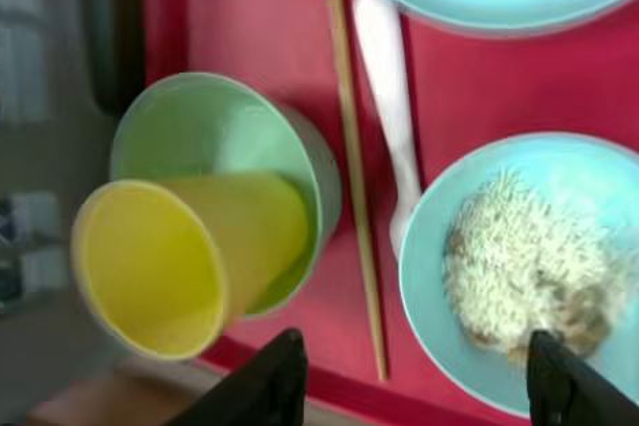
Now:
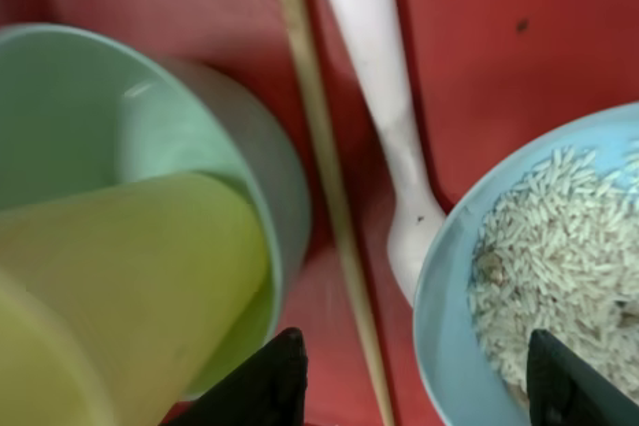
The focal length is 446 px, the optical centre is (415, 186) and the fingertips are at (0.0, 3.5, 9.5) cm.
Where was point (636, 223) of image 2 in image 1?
[552, 219]
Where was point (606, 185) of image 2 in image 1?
[534, 193]
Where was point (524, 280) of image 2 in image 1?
[477, 252]
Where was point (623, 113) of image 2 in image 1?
[543, 142]
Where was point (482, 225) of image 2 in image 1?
[453, 215]
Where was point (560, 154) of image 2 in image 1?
[504, 170]
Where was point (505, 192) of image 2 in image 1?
[469, 194]
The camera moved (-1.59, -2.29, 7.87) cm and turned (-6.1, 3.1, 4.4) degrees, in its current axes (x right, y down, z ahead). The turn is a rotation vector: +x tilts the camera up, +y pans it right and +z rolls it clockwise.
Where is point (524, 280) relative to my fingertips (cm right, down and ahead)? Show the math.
In image 1: (477, 252)
Lens distortion: small
Corrected for the turn = (477, 252) rotated by (6.1, -3.1, -4.4) degrees = (455, 200)
Shift in y = 200 − 280 = -80 px
Pixels from centre = 200 − 186 = 14 px
Depth = (focal length × move down − pixels from centre × move ahead) ÷ shift = (446 × (-2.29) − 14 × 7.87) ÷ (-80) = (-1021.34 − 110.18) ÷ (-80) = -1131.52 ÷ (-80) = 14.1 cm
Right of the camera = (x − centre x) × depth ÷ focal length = (524 − 415) × 14.1 ÷ 446 = 3.4 cm
Down from the camera = (y − centre y) × depth ÷ focal length = (280 − 186) × 14.1 ÷ 446 = 3.0 cm
Offset = (right, down, depth) − fingertips = (3.4, 3.0, 14.1) − (0.0, 3.5, 9.5) = (3.4, -0.5, 4.6) cm
Would closing now pinch that exact spot? no
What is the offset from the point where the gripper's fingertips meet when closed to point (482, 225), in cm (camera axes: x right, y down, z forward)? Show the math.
In image 1: (453, 215)
Lens distortion: small
Corrected for the turn = (453, 215) rotated by (6.1, -3.1, -4.4) degrees = (429, 165)
Shift in y = 165 − 225 = -60 px
Pixels from centre = 165 − 186 = -21 px
Depth = (focal length × move down − pixels from centre × move ahead) ÷ shift = (446 × (-2.29) − (-21) × 7.87) ÷ (-60) = (-1021.34 − (-165.27)) ÷ (-60) = -856.07 ÷ (-60) = 14.3 cm
Right of the camera = (x − centre x) × depth ÷ focal length = (482 − 415) × 14.3 ÷ 446 = 2.1 cm
Down from the camera = (y − centre y) × depth ÷ focal length = (225 − 186) × 14.3 ÷ 446 = 1.3 cm
Offset = (right, down, depth) − fingertips = (2.1, 1.3, 14.3) − (0.0, 3.5, 9.5) = (2.1, -2.2, 4.8) cm
Would closing now pinch that exact spot? no
